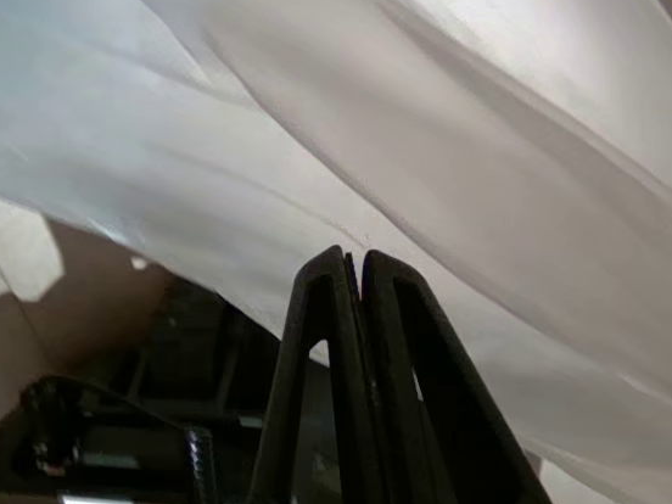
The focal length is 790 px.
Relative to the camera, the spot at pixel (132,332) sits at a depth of 0.789 m.
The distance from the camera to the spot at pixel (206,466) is 0.488 m.
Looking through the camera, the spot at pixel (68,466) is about 0.541 m away.
